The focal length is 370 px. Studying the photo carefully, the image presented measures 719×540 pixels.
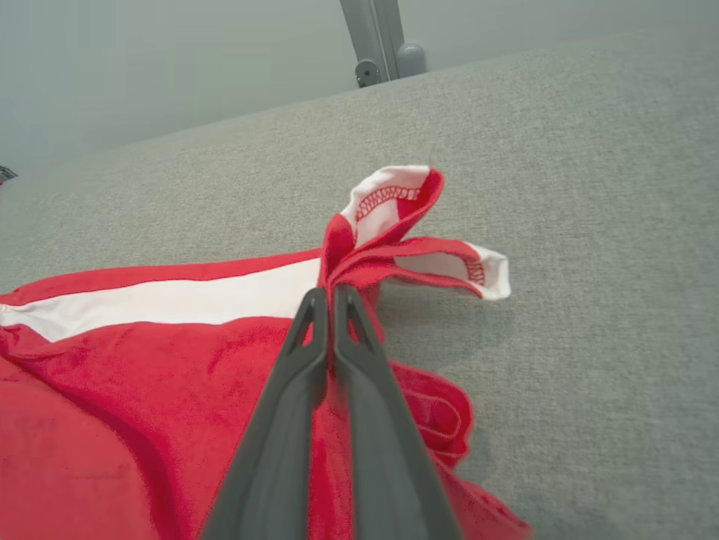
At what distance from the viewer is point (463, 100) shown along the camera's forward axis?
10.55 inches

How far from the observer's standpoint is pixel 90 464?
5.65 inches

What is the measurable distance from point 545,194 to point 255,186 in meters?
0.187

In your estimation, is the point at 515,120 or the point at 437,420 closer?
the point at 437,420

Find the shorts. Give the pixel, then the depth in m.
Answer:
[101, 375], 0.174 m

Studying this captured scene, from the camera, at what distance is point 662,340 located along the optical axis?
0.156 m

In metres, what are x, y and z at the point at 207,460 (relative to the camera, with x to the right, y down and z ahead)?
(-0.062, 0.078, 0.145)

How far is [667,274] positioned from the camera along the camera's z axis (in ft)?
0.552

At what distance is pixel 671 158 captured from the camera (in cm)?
19.8

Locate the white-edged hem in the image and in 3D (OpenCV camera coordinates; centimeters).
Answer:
(392, 195), at (1.1, -2.6, 12.9)

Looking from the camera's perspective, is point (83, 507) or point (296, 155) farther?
point (296, 155)

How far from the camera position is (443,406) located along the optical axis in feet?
0.449

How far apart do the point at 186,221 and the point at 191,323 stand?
11.5 centimetres

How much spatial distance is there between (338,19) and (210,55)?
8.57 inches

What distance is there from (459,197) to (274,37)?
48.5cm

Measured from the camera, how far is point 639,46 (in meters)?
0.255

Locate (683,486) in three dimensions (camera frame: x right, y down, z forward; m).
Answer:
(0.110, 0.074, 0.132)

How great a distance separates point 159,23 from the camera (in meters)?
0.528
